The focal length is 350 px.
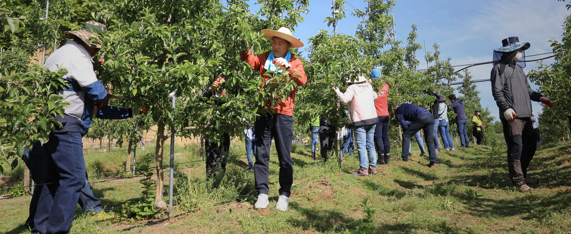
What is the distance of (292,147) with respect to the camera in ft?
49.4

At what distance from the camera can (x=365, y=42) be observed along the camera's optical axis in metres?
8.45

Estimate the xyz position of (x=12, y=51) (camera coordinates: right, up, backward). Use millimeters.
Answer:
(-4745, 1149, -6060)

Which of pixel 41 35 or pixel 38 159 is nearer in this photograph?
pixel 38 159

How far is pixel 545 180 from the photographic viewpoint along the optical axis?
536 centimetres

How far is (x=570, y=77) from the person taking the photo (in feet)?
17.2

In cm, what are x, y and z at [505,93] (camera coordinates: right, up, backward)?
(318, 34, -506)

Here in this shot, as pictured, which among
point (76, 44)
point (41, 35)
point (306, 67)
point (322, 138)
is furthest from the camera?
point (322, 138)

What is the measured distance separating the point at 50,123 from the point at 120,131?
22.4 ft

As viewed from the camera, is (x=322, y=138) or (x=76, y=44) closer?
(x=76, y=44)

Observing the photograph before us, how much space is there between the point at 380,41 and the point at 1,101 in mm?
8967

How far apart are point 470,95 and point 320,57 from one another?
820 inches

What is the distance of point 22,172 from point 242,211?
834 cm

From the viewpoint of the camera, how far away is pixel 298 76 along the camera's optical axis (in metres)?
3.83

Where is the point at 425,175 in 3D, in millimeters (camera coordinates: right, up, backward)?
(2700, -1138, -6747)

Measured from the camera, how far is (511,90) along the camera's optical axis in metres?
5.03

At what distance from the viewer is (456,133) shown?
933 inches

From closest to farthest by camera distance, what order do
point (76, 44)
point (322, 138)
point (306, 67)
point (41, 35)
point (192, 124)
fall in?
point (76, 44) < point (192, 124) < point (306, 67) < point (41, 35) < point (322, 138)

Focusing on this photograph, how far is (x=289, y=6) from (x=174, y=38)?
105 inches

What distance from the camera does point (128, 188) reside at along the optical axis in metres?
6.56

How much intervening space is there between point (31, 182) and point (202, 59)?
622cm

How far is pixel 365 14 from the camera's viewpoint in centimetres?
1033

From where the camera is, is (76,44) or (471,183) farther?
(471,183)
